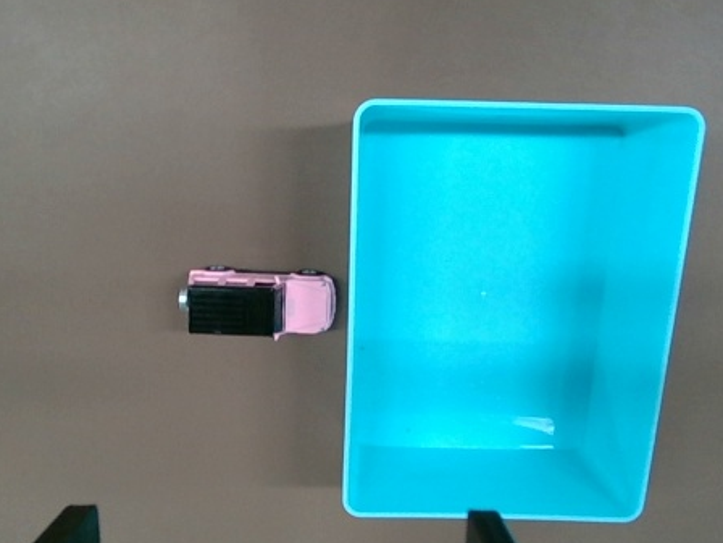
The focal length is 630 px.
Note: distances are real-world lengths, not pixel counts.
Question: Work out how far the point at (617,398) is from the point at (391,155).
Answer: 272mm.

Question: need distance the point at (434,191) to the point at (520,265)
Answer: 99mm.

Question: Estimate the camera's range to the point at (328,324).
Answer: 535mm.

